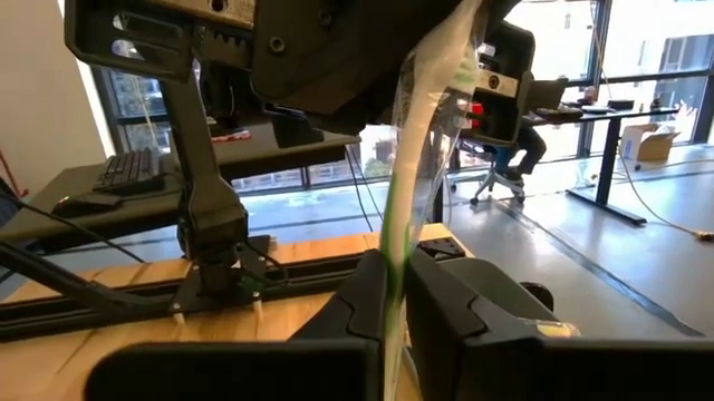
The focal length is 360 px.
**Question:** hey which is further back, the keyboard seen at x=124, y=170 or the spot at pixel x=358, y=309
Use a full sentence.
**Answer:** Comparing how far the keyboard seen at x=124, y=170 and the spot at pixel x=358, y=309 are from the camera, the farther is the keyboard seen at x=124, y=170.

**Question:** hey which is further back, the spot at pixel x=685, y=165 or the spot at pixel x=501, y=173
Use a full sentence.
**Answer:** Comparing how far the spot at pixel x=685, y=165 and the spot at pixel x=501, y=173 are from the camera, the farther is the spot at pixel x=685, y=165.

**Question:** hey which is further back, the spot at pixel x=192, y=335 or the spot at pixel x=42, y=20
Use a full sentence.
**Answer:** Comparing how far the spot at pixel x=192, y=335 and the spot at pixel x=42, y=20 are from the camera, the farther is the spot at pixel x=42, y=20.

